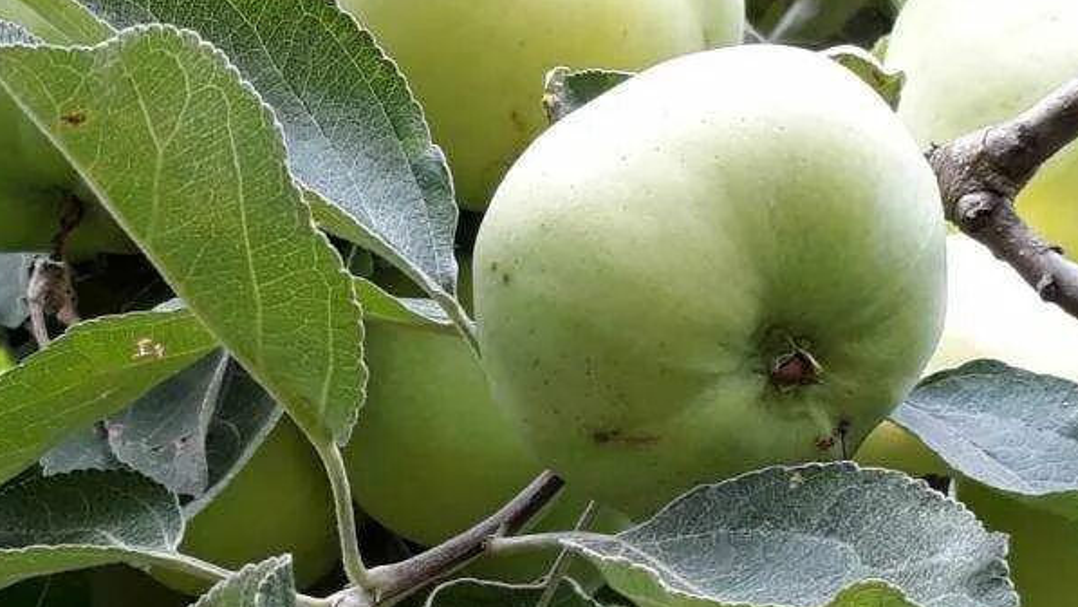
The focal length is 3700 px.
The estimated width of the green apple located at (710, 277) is 2.8 in.
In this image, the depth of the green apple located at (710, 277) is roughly 21.1 in.
